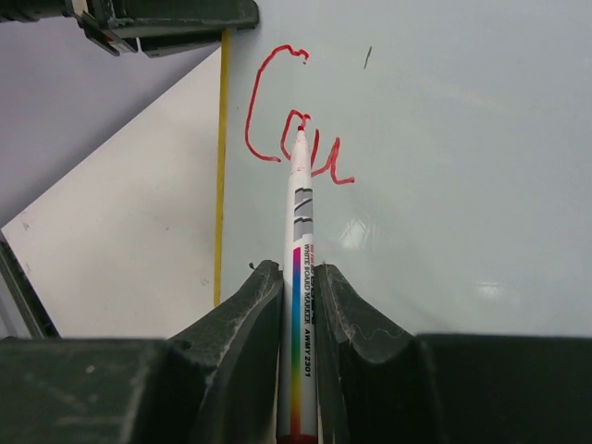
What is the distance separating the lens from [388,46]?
0.195 metres

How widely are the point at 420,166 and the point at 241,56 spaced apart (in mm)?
129

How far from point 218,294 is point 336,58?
201mm

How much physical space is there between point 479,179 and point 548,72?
0.053 meters

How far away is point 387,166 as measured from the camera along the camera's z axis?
0.701 feet

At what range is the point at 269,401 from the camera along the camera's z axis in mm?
92

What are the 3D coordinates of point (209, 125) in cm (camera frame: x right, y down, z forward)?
(-10.7, -12.0, 50.0)

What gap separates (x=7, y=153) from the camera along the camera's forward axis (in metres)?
0.492

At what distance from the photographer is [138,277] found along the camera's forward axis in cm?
41.3

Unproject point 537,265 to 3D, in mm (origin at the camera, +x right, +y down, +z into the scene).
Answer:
(114, 21, 186)

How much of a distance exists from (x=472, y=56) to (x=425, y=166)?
0.054m

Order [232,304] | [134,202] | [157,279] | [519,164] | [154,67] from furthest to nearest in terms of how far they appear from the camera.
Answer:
[154,67] → [134,202] → [157,279] → [519,164] → [232,304]

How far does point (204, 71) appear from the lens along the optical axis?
56.1 centimetres

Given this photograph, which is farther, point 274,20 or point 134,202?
point 134,202

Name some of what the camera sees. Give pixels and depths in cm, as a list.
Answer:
- white board marker (299,231): 13.7 cm

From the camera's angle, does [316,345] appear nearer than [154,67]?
Yes

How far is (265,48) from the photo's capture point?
0.236m

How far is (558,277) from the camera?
0.182m
